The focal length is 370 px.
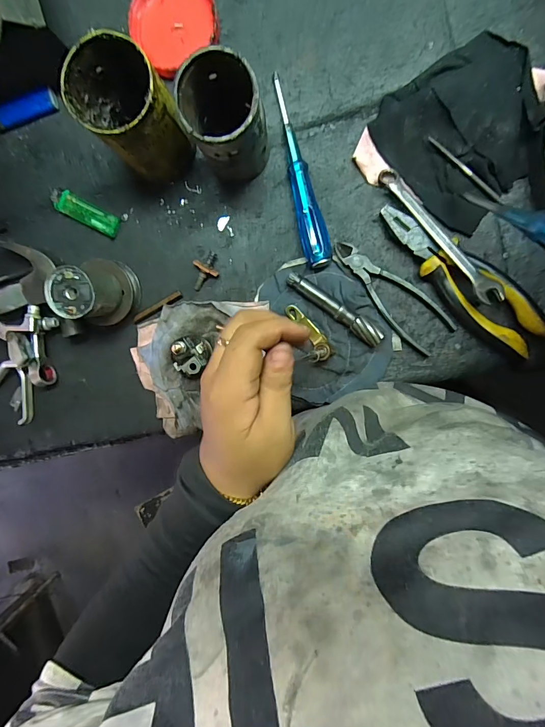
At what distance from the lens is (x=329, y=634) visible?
134mm

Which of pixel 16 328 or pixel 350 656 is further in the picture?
pixel 16 328

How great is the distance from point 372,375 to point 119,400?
11.85 inches

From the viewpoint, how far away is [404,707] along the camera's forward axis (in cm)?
11.9

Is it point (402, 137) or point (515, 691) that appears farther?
point (402, 137)

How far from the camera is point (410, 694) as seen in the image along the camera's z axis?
121 mm

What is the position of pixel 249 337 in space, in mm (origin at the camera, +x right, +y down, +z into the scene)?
(-13, -14, 204)

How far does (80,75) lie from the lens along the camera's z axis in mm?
306

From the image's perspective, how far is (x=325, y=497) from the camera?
7.32 inches

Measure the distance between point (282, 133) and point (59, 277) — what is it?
271 millimetres

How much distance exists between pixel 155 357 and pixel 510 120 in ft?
1.41

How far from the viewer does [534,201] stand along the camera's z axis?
14.35 inches

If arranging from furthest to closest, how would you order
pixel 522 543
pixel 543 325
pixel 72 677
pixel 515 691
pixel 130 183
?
pixel 130 183 > pixel 543 325 > pixel 72 677 > pixel 522 543 > pixel 515 691

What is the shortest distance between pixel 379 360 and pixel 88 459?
144.2cm

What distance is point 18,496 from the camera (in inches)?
55.86

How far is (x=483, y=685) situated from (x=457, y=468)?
0.314ft

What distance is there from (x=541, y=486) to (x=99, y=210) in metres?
0.46

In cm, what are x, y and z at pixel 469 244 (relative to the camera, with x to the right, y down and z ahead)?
(20.3, -12.3, 38.1)

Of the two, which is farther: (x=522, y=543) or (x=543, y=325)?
(x=543, y=325)

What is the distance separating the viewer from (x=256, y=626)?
14.3cm

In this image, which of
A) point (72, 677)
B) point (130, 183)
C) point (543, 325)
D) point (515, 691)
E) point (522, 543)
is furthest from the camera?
point (130, 183)

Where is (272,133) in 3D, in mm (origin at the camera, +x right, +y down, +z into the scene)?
(0, -242, 389)

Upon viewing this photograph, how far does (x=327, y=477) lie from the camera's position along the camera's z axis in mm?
210
